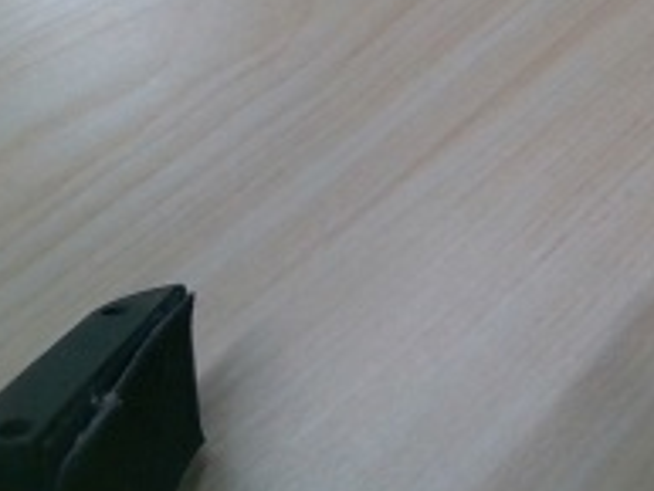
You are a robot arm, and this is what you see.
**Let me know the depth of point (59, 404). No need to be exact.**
Estimated at 7 centimetres.

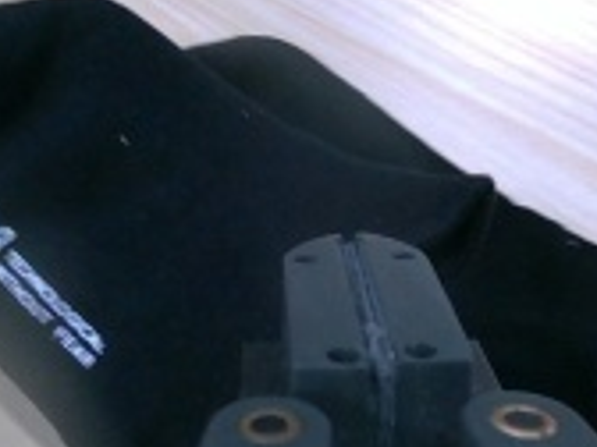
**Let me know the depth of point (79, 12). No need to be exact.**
Estimated at 20 centimetres.

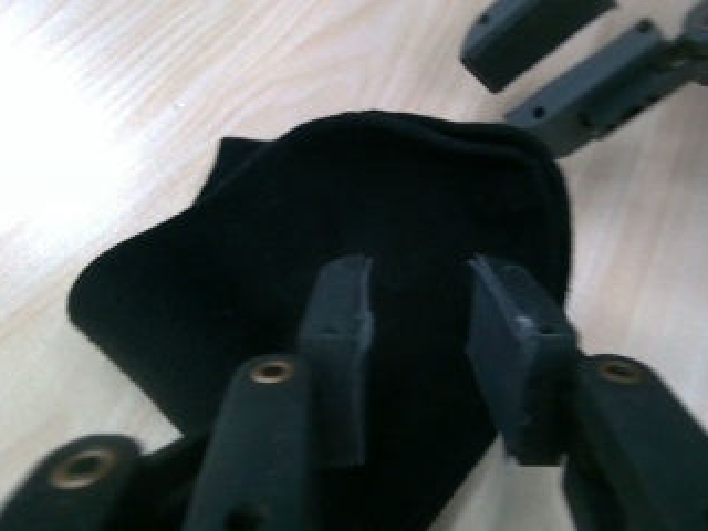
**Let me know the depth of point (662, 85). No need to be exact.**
Estimated at 11 centimetres.

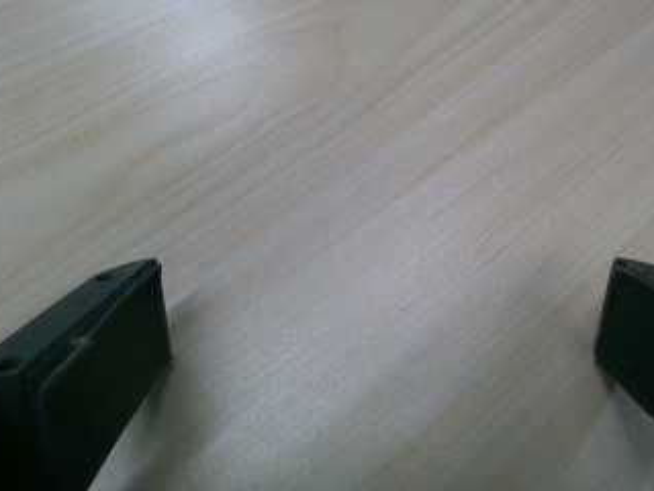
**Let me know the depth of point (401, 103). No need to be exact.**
Estimated at 13 centimetres.

